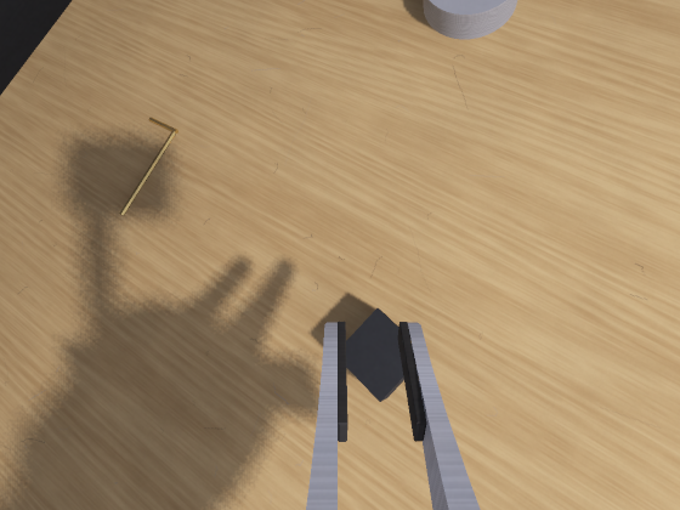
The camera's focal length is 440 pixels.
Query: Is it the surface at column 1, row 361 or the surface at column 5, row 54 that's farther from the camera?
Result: surface at column 5, row 54
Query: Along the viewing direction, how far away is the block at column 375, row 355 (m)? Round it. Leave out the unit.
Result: 0.19
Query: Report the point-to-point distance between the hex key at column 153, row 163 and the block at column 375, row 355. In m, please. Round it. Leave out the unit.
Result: 0.19
